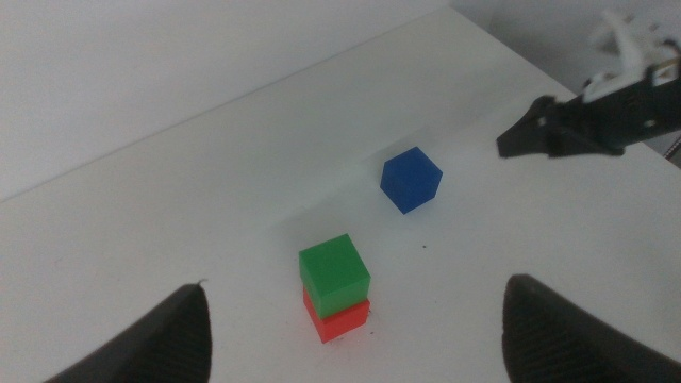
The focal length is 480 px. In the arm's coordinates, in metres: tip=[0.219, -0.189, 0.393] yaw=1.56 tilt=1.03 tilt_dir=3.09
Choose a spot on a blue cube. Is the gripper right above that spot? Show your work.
Blue cube: at (412, 176)
Spot straight below the gripper: below the picture
Gap right in the picture: about 0.095 m
Gap up in the picture: about 0.299 m
Picture right, in the arm's axes = (cos(yaw), sin(yaw)) = (cos(1.56), sin(1.56)) = (0.011, 1.000)
Picture up, in the arm's axes = (-sin(yaw), cos(yaw)) = (-1.000, 0.011)
Move = gap right * picture right + gap up * picture up = 0.095 * (0.011, 1.000) + 0.299 * (-1.000, 0.011) = (-0.298, 0.098) m
Goal = tip + move = (0.219, -0.189) + (-0.298, 0.098) = (-0.079, -0.091) m
Distance to move = sqrt((-0.298)^2 + 0.098^2) = 0.314 m
Lined up (within 0.02 m)? 0.314 >= 0.02, so no
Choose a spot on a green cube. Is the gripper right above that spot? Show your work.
Green cube: at (334, 275)
Spot straight below the gripper: below the picture
Gap right in the picture: about 0.001 m
Gap up in the picture: about 0.146 m
Picture right, in the arm's axes = (cos(yaw), sin(yaw)) = (cos(1.56), sin(1.56)) = (0.011, 1.000)
Picture up, in the arm's axes = (-sin(yaw), cos(yaw)) = (-1.000, 0.011)
Move = gap right * picture right + gap up * picture up = 0.001 * (0.011, 1.000) + 0.146 * (-1.000, 0.011) = (-0.146, 0.003) m
Goal = tip + move = (0.219, -0.189) + (-0.146, 0.003) = (0.073, -0.186) m
Distance to move = sqrt((-0.146)^2 + 0.003^2) = 0.146 m
Lined up (within 0.02 m)? 0.146 >= 0.02, so no
